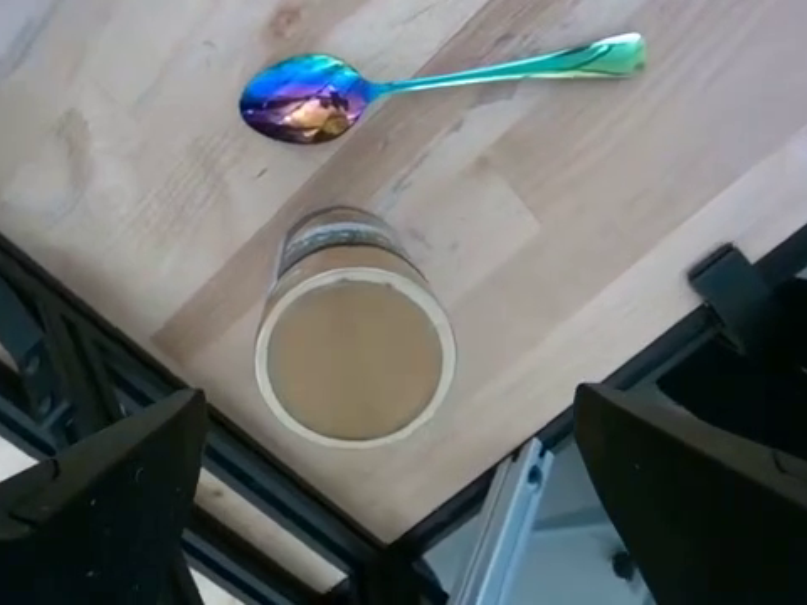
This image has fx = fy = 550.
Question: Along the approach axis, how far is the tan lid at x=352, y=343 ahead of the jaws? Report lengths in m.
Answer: 0.045 m.

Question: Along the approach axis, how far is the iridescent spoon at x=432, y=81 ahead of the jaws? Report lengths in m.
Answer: 0.149 m.

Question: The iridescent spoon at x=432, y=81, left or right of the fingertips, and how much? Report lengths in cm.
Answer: 3.0 cm to the right.

